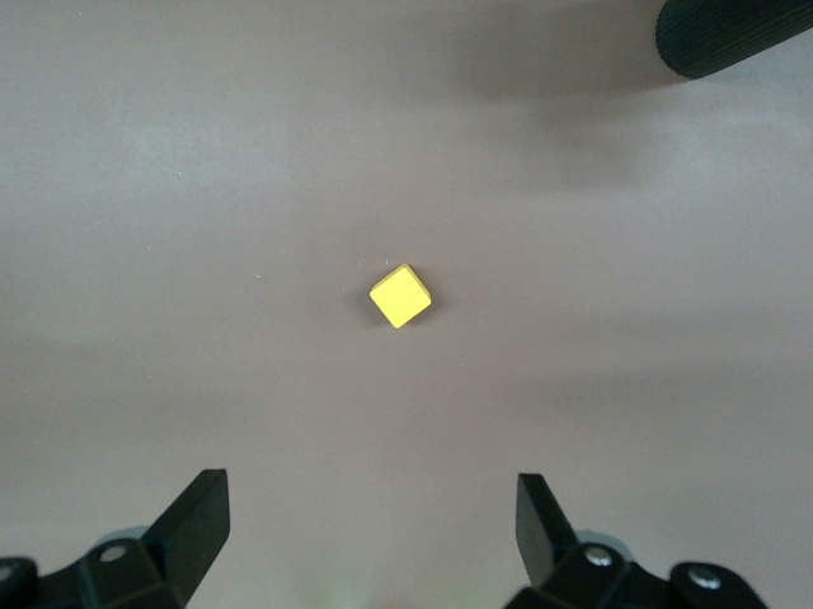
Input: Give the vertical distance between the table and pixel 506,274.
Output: 0.0 centimetres
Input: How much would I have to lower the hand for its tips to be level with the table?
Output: 42.2 centimetres
